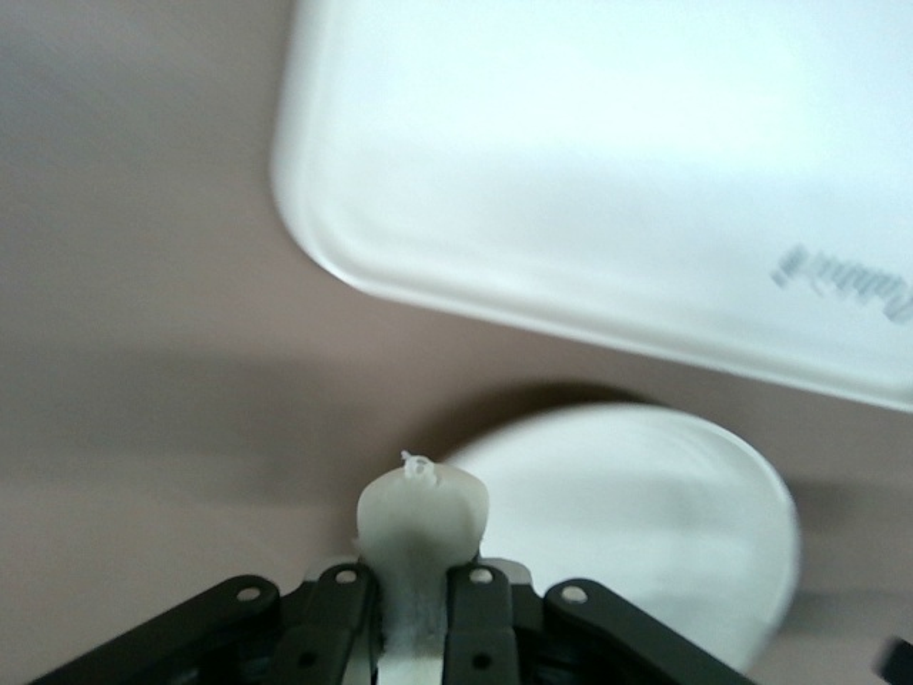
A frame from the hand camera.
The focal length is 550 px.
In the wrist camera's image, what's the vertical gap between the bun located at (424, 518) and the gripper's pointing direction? Just 28mm up.
